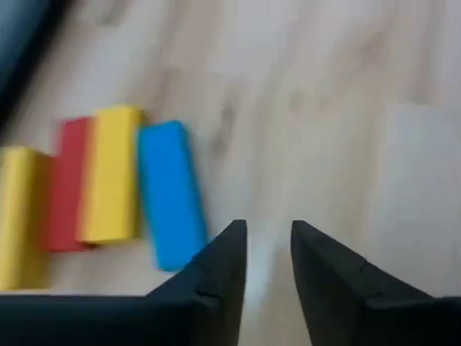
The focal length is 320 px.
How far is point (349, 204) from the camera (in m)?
0.148
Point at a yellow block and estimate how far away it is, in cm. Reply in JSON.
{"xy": [19, 257], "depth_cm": 15.3}
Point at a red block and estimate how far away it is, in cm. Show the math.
Location: (67, 182)
Edges: (68, 121), (68, 251)
Span in the image = 251 - 121 = 130 px
Physical span ≈ 6.9 cm
Distance = focal length · physical span / span in the image = 320 · 6.9 / 130 = 17.0 cm
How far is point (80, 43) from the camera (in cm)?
20.6
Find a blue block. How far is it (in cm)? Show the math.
Location: (170, 190)
Edges: (144, 202), (197, 190)
Span in the image = √((197 - 144)² + (202 - 190)²) = 54 px
Physical span ≈ 2.6 cm
Distance = focal length · physical span / span in the image = 320 · 2.6 / 54 = 15.4 cm
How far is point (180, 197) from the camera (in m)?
0.149
